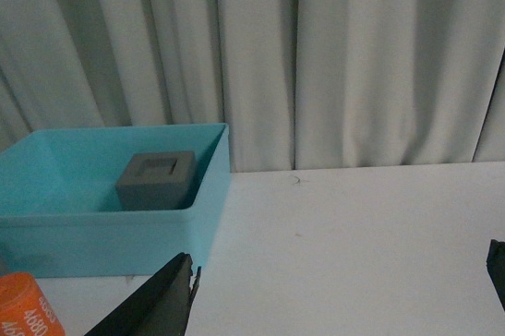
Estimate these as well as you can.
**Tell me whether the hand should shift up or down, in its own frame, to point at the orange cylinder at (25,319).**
Down.

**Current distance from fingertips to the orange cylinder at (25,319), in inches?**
About 14.2 in.

